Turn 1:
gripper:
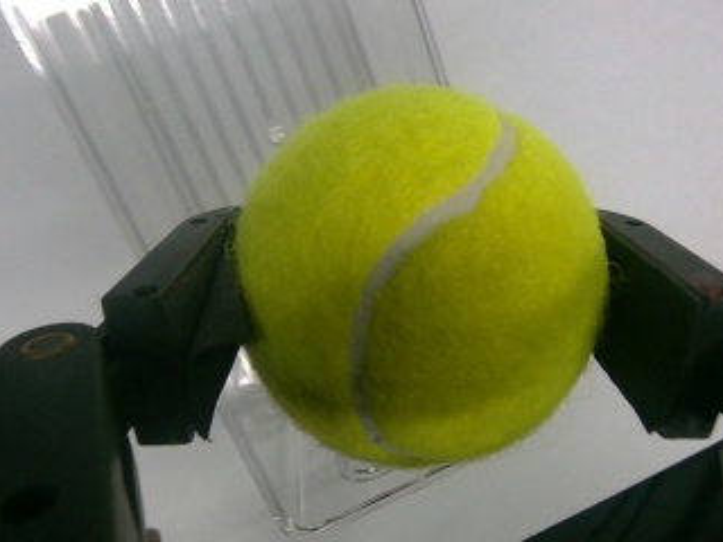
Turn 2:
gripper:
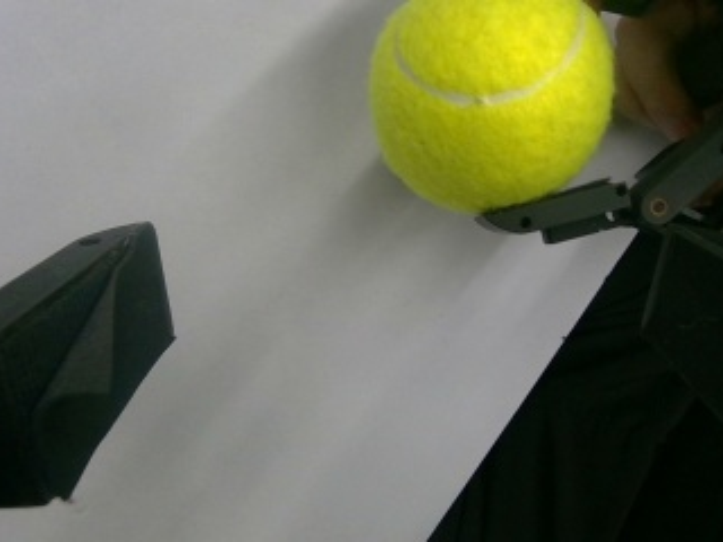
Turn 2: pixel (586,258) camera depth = 226 millimetres
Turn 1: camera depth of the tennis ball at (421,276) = 59 millimetres
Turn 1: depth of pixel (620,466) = 275 millimetres
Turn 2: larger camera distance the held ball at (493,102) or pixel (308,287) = Pixel (308,287)
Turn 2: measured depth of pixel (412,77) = 120 millimetres
